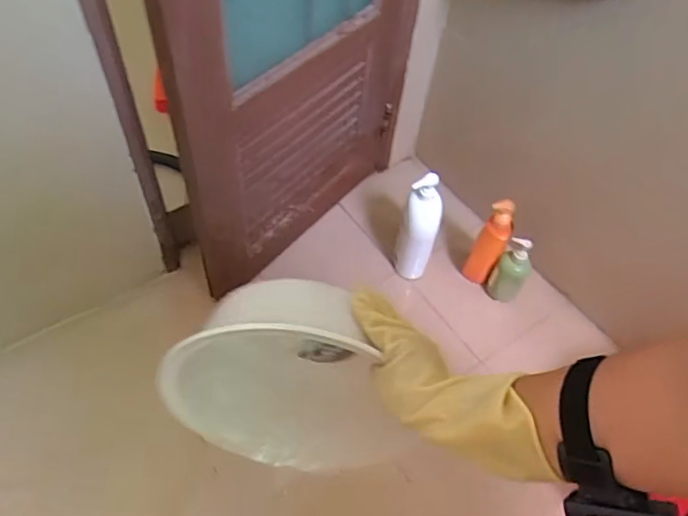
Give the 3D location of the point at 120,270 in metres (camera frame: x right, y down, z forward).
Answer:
(-0.518, 0.029, 1.244)

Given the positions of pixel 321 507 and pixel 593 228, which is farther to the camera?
pixel 593 228

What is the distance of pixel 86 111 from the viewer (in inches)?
36.19

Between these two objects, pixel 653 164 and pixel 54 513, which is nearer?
pixel 54 513

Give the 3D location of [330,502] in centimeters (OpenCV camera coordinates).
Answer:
(-2.6, 46.5, 102.7)

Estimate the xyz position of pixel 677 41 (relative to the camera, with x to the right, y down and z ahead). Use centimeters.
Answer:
(61.8, -40.1, 101.7)

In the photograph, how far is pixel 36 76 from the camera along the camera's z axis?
34.21 inches

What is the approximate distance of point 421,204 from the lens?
1245 millimetres

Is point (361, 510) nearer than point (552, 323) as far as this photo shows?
Yes

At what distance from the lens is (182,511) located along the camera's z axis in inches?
39.50

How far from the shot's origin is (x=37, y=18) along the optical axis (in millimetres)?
790

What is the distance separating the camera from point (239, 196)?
3.662ft

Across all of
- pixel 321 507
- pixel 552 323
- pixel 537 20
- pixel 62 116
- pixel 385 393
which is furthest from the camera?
pixel 552 323

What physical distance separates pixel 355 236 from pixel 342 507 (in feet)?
2.182

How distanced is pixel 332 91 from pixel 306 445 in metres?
0.770

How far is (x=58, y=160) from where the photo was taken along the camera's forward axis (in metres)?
1.000

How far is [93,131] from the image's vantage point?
95.9 cm

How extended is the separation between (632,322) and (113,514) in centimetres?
123.1

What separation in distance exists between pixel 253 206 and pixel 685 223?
0.975 m

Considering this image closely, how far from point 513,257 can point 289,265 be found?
1.741ft

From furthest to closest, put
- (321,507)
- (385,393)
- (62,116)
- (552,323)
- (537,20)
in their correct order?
(552,323) > (537,20) > (321,507) > (62,116) > (385,393)

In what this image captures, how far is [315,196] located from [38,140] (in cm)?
62.3

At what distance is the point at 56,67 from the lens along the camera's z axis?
85.6cm
